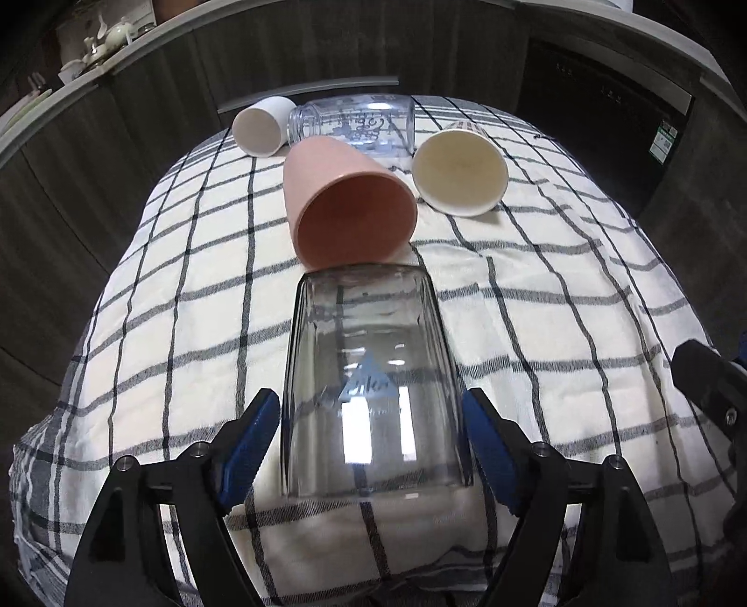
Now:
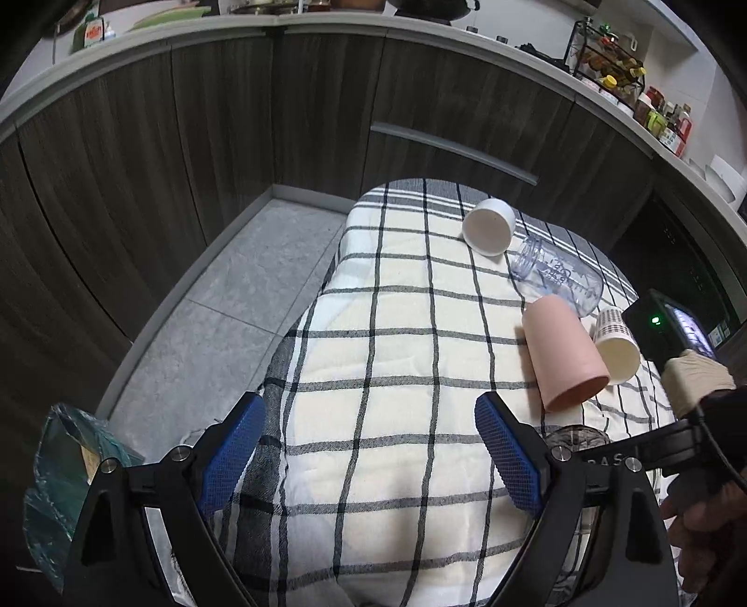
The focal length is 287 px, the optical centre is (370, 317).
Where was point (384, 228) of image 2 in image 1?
[172, 188]
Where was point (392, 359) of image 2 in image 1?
[145, 299]
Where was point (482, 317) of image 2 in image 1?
[249, 212]
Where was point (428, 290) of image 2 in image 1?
[192, 217]
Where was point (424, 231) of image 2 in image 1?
[208, 170]
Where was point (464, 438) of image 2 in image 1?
[204, 354]
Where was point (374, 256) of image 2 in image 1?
[155, 217]
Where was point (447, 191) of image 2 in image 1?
hidden
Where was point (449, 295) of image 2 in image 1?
[214, 210]
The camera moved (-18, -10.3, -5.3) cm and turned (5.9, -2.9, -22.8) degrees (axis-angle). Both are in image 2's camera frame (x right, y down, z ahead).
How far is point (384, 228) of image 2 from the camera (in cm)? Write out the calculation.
In image 1: (172, 188)
Lens distortion: too large to triangulate
Estimated depth ≈ 36.1 cm
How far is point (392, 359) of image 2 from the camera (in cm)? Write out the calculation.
In image 1: (145, 299)
Lens distortion: too large to triangulate
Estimated depth ≈ 25.1 cm
